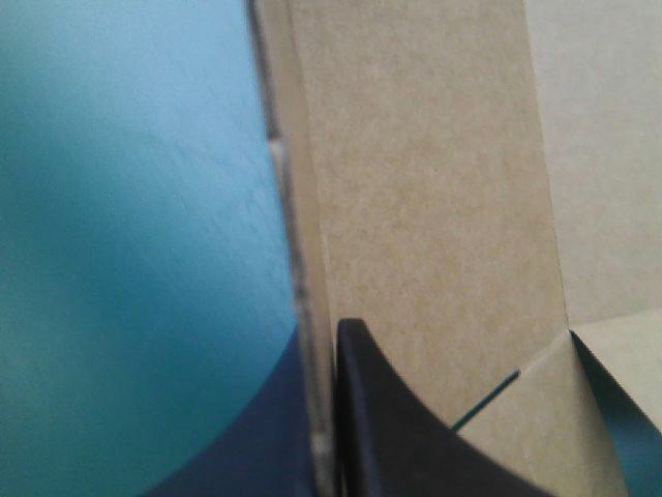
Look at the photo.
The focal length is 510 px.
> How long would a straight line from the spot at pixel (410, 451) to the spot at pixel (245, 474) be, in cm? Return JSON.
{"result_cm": 2.1}
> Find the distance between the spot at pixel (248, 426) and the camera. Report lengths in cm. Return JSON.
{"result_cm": 7.6}
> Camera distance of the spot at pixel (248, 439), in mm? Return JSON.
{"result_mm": 72}
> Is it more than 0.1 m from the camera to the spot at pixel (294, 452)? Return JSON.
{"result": false}
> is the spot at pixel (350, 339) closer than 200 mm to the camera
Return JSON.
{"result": true}
